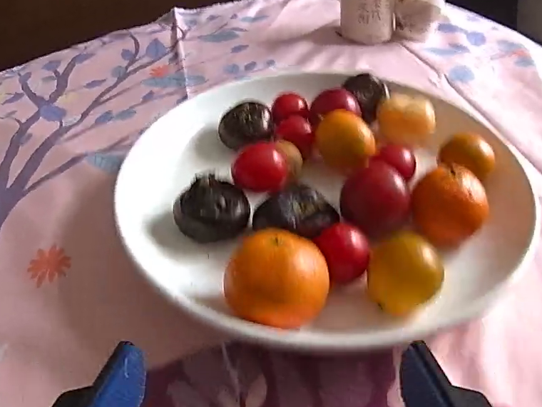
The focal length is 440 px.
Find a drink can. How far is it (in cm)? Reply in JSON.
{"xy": [365, 2], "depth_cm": 44.1}
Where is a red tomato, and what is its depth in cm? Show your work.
Position in the image: (260, 166)
Edges: (232, 167), (289, 167)
Apparent size = 289 - 232 = 57 px
Real size ≈ 3.3 cm
Distance = focal length * real size / apparent size = 440 * 3.3 / 57 = 25.5 cm
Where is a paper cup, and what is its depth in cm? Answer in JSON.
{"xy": [417, 2], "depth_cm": 44.3}
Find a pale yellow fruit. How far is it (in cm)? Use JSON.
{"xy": [406, 116], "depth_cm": 28.7}
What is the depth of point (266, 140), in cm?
30.3
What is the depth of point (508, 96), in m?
0.372
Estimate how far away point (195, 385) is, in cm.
19.9
